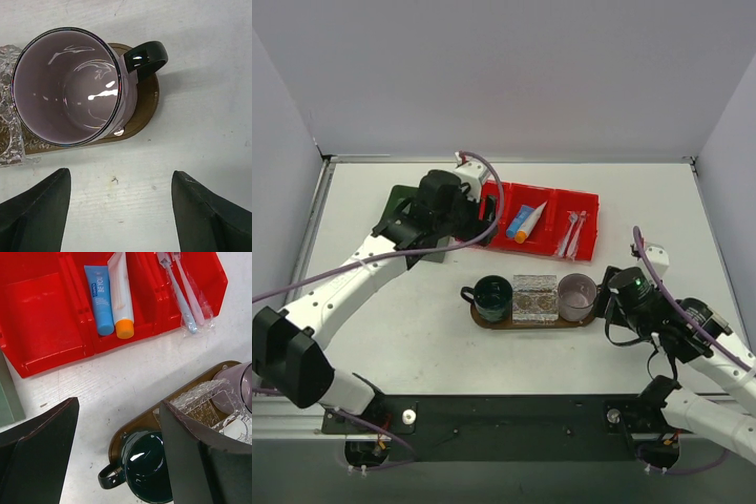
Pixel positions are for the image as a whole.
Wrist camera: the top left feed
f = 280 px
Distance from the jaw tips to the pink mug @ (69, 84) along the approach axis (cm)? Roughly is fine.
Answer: I'd say 14 cm.
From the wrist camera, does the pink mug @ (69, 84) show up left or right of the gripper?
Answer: Should be left.
